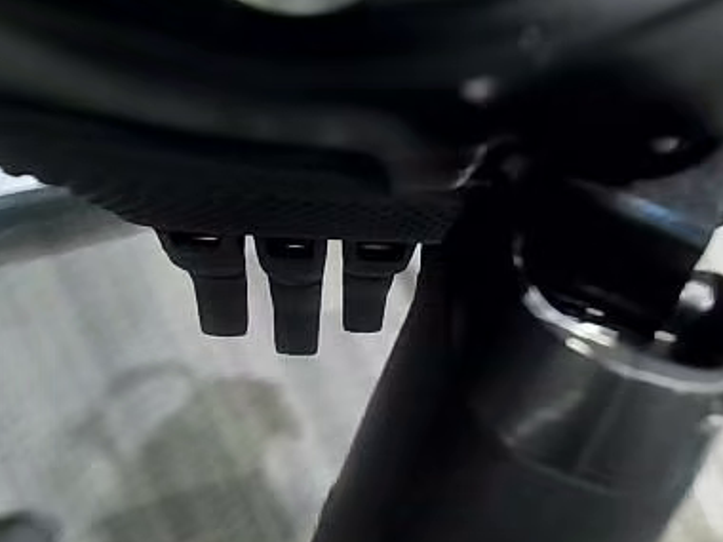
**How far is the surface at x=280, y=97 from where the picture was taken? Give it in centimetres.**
5.5

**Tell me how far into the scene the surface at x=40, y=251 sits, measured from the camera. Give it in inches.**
23.8

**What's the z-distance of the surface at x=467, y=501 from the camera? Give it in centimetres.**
6.2

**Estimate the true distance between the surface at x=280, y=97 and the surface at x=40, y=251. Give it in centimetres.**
63.8

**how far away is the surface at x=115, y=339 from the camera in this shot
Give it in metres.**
0.597

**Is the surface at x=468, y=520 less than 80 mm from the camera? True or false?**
true

